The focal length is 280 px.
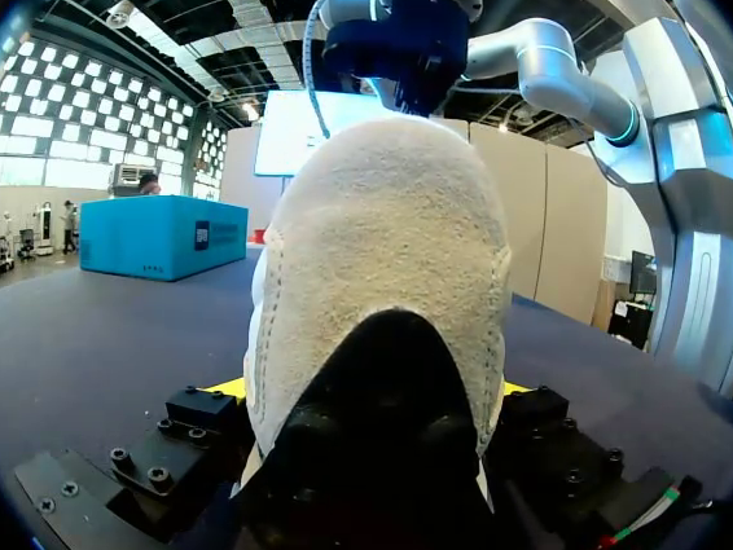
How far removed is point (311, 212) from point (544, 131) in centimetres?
574.3

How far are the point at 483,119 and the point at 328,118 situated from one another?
14.687ft

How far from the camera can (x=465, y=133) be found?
1987mm

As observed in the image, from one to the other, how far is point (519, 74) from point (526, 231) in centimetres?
209.5

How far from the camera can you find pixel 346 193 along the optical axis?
6.2 cm

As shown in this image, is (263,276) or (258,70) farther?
(258,70)

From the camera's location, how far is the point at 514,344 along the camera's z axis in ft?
0.79

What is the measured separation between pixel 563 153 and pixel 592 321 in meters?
1.74

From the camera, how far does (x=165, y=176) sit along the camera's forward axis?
439.9 cm

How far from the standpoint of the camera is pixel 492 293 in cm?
6.1

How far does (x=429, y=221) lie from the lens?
61mm

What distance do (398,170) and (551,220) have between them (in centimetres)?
265.9

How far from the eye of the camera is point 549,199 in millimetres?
2034

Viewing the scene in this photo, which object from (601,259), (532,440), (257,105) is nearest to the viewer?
(532,440)

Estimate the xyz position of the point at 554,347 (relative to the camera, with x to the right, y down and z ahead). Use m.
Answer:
(0.198, 0.077, 0.231)

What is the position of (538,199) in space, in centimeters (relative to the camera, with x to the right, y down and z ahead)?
(153.9, -67.1, 204.5)

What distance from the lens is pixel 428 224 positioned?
0.201 ft

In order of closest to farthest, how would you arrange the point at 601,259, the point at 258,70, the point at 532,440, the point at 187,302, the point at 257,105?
the point at 532,440 < the point at 187,302 < the point at 601,259 < the point at 258,70 < the point at 257,105

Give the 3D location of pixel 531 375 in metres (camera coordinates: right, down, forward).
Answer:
(0.130, 0.080, 0.177)

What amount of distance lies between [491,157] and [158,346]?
2.46 metres

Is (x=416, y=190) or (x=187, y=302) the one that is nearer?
(x=416, y=190)

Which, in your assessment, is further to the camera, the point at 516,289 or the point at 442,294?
the point at 516,289

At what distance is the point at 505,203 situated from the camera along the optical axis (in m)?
2.07
